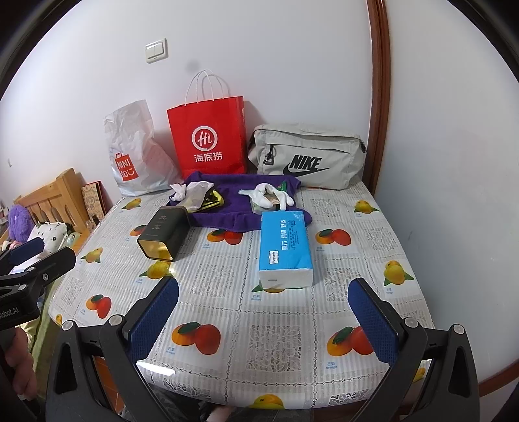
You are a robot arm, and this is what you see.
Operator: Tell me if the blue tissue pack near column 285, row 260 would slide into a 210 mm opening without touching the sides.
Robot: Yes
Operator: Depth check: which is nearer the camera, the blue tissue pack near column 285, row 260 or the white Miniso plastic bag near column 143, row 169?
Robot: Pretty sure it's the blue tissue pack.
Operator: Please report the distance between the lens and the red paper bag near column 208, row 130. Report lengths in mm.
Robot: 558 mm or so.
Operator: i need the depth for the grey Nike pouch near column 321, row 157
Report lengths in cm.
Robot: Its depth is about 55.6 cm.
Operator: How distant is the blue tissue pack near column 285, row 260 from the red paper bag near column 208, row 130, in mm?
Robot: About 466 mm, straight-line.
